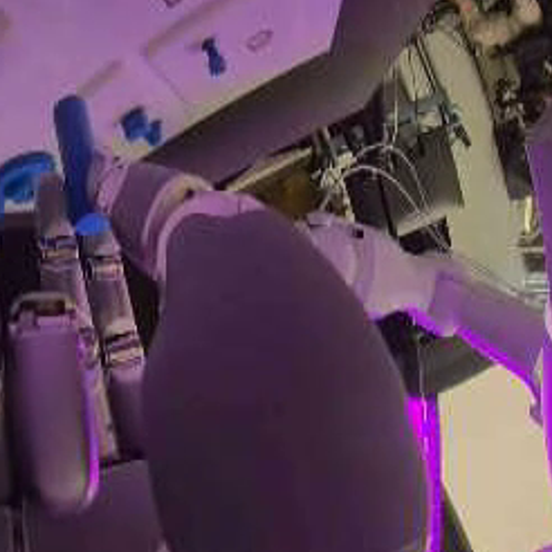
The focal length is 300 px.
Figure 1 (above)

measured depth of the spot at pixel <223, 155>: 0.513 meters
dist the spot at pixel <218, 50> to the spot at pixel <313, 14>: 0.090 meters
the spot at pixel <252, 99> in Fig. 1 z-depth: 0.349 meters
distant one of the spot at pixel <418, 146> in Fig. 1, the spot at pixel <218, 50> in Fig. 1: the spot at pixel <418, 146> in Fig. 1
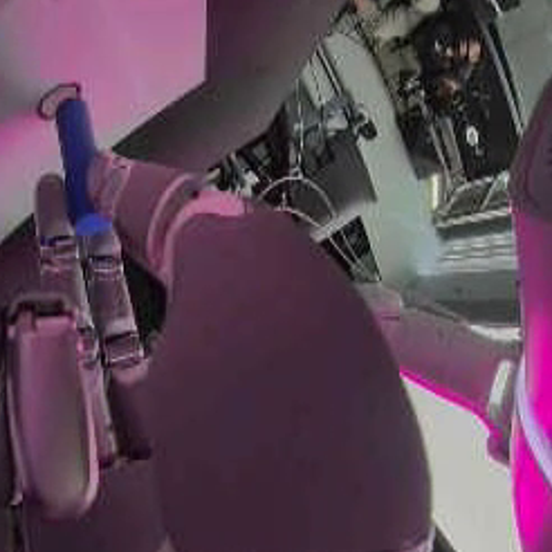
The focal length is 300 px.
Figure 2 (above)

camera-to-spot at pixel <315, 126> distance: 1.467 meters
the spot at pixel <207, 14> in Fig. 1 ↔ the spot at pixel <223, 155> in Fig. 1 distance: 0.356 meters
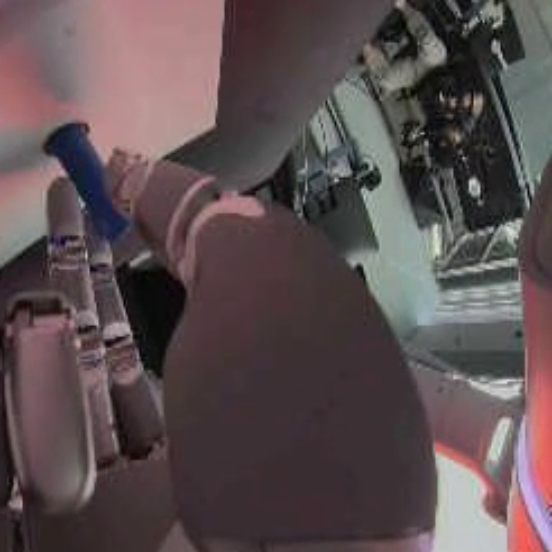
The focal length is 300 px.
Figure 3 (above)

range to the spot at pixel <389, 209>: 2.625 meters
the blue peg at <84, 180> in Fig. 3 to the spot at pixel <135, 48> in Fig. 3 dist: 0.047 meters
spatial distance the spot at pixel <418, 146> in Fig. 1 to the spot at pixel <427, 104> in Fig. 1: 0.207 meters
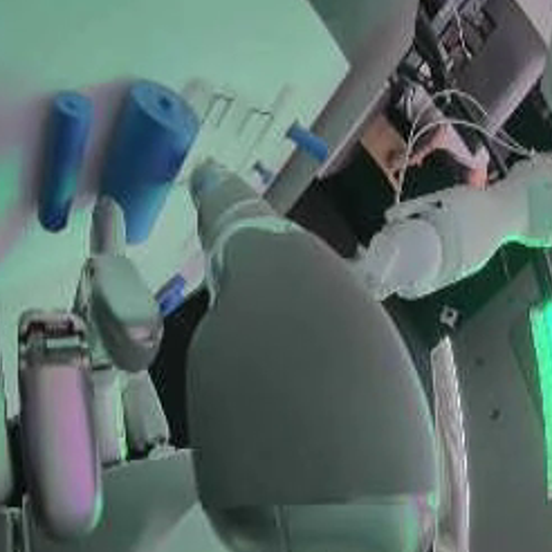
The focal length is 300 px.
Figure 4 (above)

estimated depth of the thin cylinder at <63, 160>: 0.083 meters
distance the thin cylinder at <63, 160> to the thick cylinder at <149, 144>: 0.033 meters
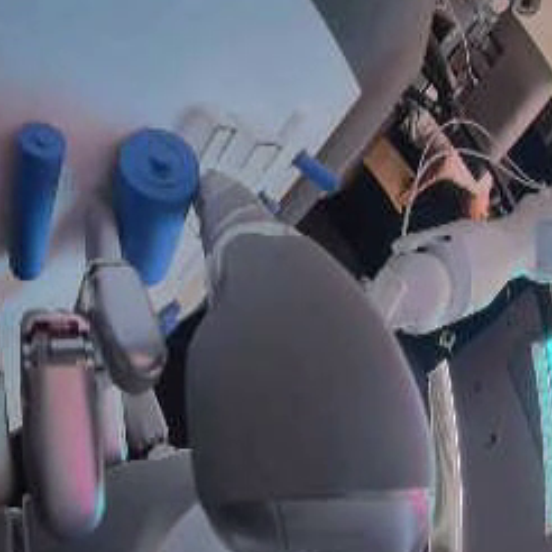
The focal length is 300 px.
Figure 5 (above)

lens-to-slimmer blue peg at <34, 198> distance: 0.064 meters
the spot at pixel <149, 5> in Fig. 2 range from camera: 0.099 meters
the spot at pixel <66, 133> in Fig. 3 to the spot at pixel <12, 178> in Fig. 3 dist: 0.035 meters
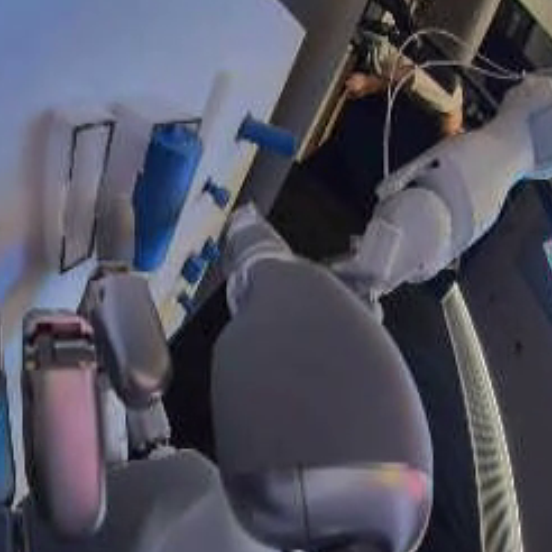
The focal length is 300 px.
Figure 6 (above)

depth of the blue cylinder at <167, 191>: 0.119 meters
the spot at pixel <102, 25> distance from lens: 0.072 meters
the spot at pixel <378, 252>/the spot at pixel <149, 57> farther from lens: the spot at pixel <378, 252>
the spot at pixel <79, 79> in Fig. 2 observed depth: 0.100 meters
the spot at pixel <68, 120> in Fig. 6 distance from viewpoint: 0.071 meters
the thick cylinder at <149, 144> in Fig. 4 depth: 0.104 meters
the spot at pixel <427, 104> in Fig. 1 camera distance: 1.281 meters
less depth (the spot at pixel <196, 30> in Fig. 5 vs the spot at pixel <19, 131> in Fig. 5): the spot at pixel <19, 131> in Fig. 5
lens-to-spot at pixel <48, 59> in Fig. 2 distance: 0.076 meters
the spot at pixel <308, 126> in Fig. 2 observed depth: 1.444 meters
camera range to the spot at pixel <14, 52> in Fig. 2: 0.060 meters
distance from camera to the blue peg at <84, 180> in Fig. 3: 0.100 meters
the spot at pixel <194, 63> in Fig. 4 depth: 0.128 meters
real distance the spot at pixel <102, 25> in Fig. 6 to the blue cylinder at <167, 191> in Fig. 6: 0.060 meters
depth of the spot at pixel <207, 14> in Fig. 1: 0.162 meters
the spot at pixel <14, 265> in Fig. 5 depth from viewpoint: 0.076 meters
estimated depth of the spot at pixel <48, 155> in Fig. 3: 0.102 meters
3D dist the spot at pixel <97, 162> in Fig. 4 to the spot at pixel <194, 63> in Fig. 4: 0.060 meters
